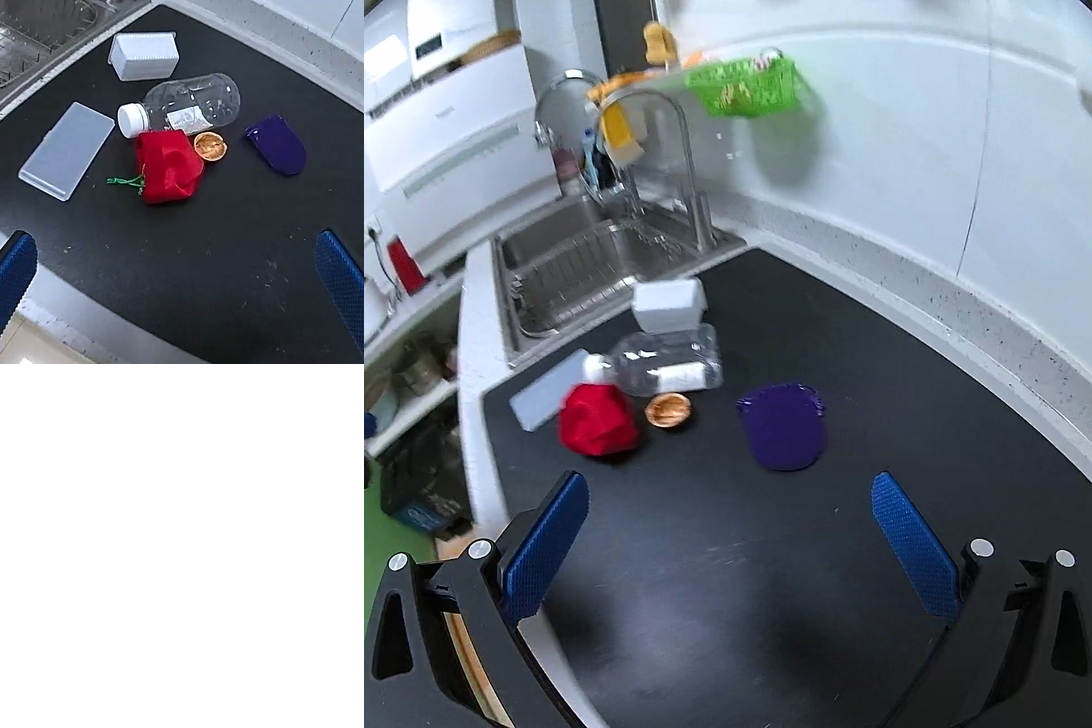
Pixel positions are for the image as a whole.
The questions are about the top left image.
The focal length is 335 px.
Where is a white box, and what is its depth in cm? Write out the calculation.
Location: (144, 55)
Edge pixels: (108, 57), (179, 56)
Size in pixels = √((179 - 108)² + (57 - 56)²) = 71 px
Real size ≈ 8.5 cm
Depth = focal length × real size / size in pixels = 335 × 8.5 / 71 = 40.1 cm
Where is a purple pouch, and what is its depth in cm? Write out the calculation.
Location: (277, 144)
Edge pixels: (258, 121), (301, 172)
Size in pixels = √((301 - 258)² + (172 - 121)²) = 67 px
Real size ≈ 7.8 cm
Depth = focal length × real size / size in pixels = 335 × 7.8 / 67 = 39.0 cm
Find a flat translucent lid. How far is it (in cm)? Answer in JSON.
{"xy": [66, 150], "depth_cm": 30.0}
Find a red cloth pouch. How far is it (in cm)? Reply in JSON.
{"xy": [168, 171], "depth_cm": 27.6}
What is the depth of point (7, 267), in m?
0.086
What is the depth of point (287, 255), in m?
0.296
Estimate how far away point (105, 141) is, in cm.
32.8
